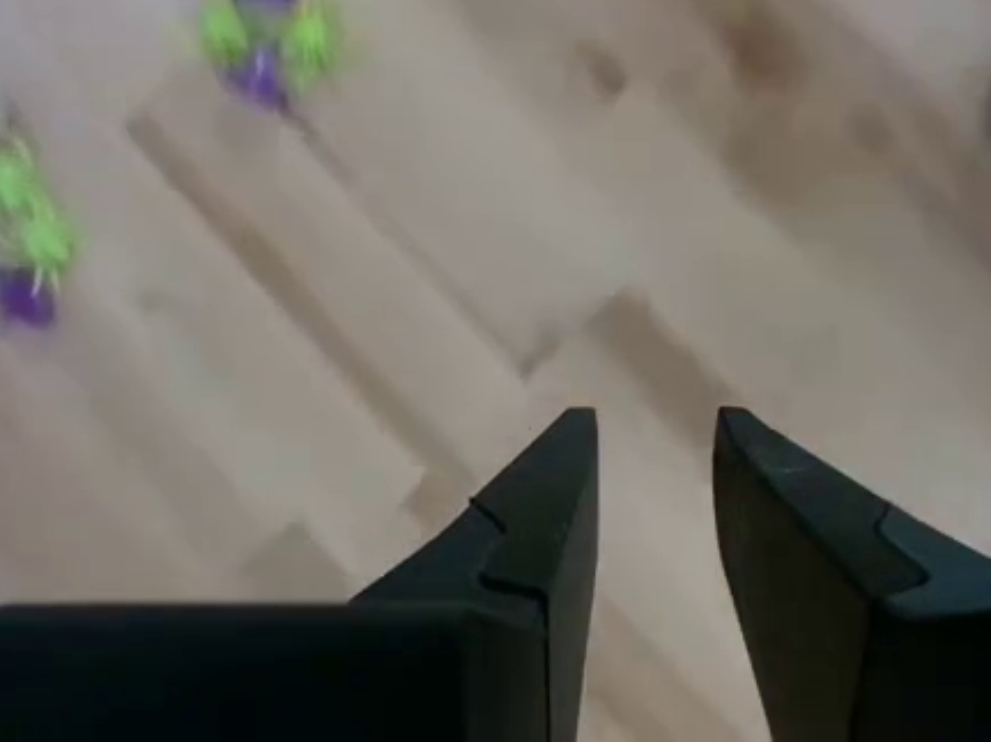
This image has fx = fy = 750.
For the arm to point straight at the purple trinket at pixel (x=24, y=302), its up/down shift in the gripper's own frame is 25 mm down.
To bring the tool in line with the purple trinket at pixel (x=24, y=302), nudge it left.
